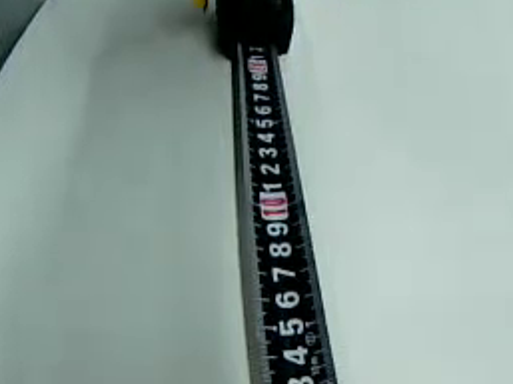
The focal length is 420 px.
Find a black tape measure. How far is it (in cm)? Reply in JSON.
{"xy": [294, 371], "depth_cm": 13.1}
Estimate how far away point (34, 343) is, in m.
0.137
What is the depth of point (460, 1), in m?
0.300
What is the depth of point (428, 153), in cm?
19.7
